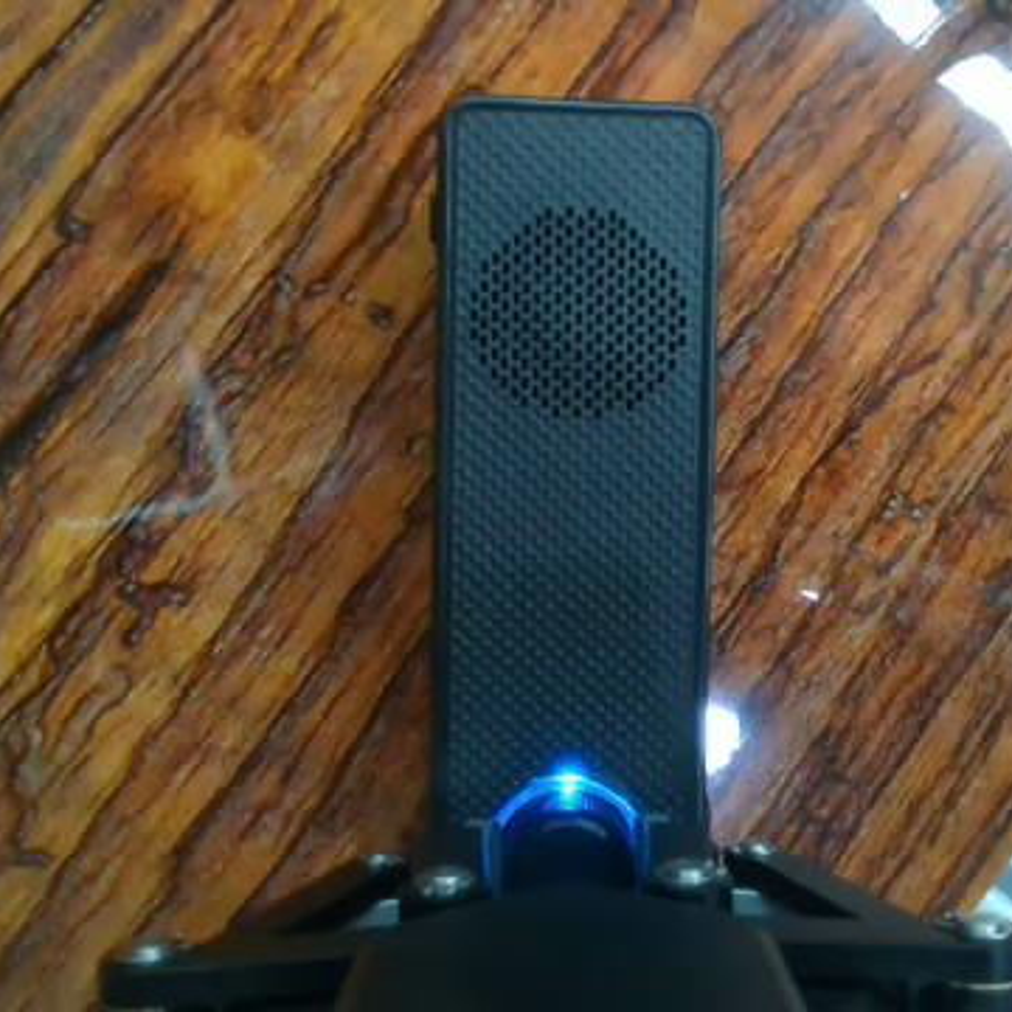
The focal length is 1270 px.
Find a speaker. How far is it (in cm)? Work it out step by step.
Pixel: (577, 181)
Endpoints: (439, 461), (712, 461)
Span in pixels = 712 - 439 = 273 px
Actual span ~ 5.5 cm
Distance = focal length * actual span / span in pixels = 1270 * 5.5 / 273 = 25.6 cm
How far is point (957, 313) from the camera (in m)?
0.331
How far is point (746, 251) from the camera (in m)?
0.322
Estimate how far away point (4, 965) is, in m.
0.307
